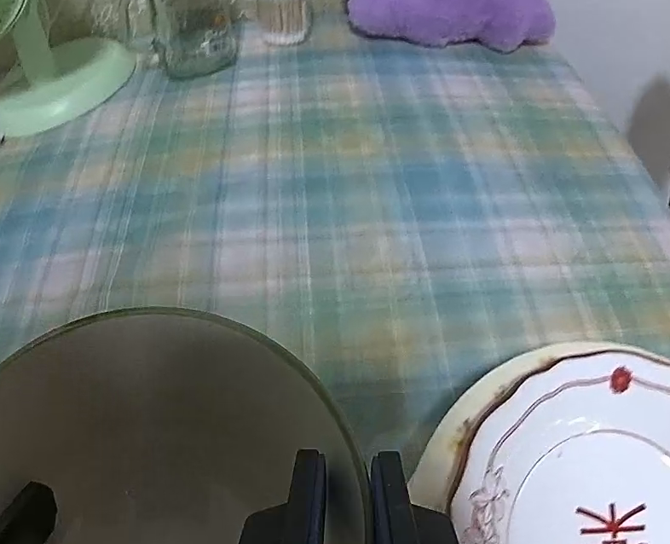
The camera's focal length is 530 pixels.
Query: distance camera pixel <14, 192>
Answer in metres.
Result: Approx. 0.391 m.
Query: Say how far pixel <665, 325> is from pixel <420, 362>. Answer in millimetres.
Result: Approx. 175 mm.
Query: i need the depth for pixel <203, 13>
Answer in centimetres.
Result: Approx. 43.0 cm.
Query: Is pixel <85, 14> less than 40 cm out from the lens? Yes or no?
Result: No.
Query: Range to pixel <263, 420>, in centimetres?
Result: Approx. 13.5 cm.
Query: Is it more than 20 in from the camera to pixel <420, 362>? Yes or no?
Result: No.
